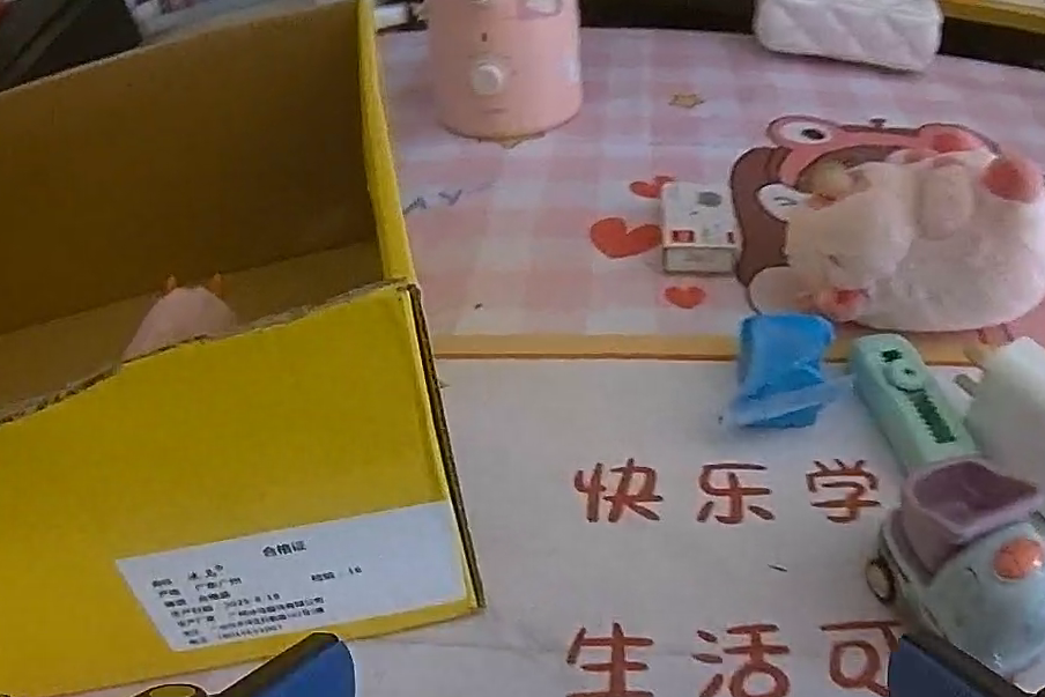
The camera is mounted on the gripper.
In terms of actual size, which is smaller: the small white card box located at (697, 230) or the white quilted pouch?
=> small white card box
Horizontal position check: is the small white card box located at (697, 230) right or left of the yellow cardboard box located at (79, 513) in the image?
=> right
The blue toy car stays where it is. Does the yellow cardboard box located at (79, 513) need to be moved left or right to reach it?
=> right
